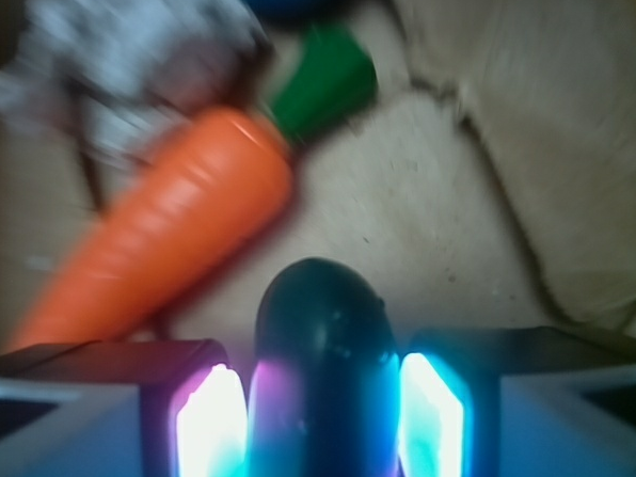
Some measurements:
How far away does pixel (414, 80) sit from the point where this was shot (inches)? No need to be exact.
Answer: Close to 4 inches.
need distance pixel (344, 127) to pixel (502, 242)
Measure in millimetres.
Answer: The distance is about 55 millimetres.
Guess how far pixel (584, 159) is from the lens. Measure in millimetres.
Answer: Depth: 93 millimetres.
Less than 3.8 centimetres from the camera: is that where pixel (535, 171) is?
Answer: no
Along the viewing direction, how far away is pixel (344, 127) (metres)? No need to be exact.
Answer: Pixel (344, 127) sits about 0.10 metres away.
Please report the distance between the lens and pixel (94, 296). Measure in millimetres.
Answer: It's roughly 77 millimetres from the lens.
